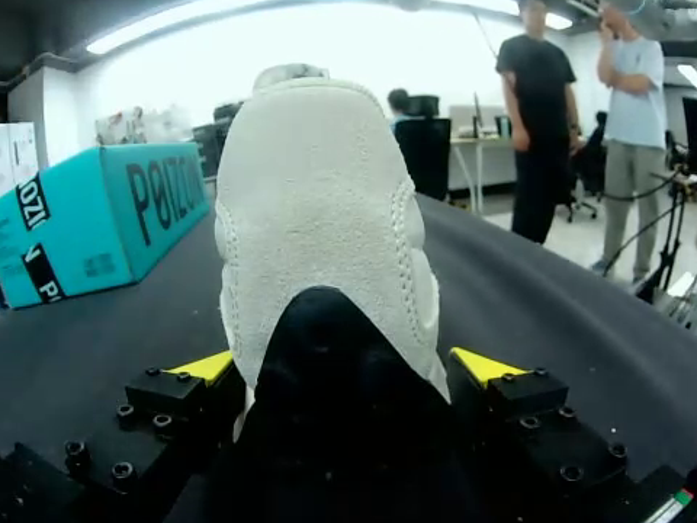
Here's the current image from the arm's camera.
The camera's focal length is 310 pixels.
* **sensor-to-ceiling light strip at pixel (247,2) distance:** 2.05 m.
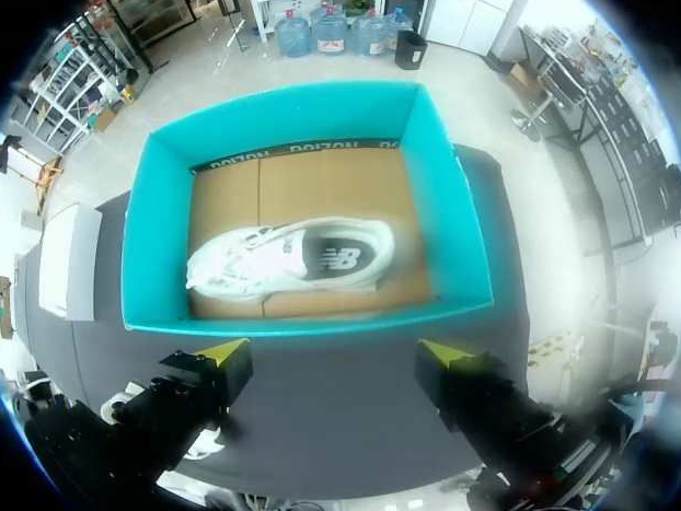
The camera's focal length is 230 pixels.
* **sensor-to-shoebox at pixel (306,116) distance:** 0.28 m.
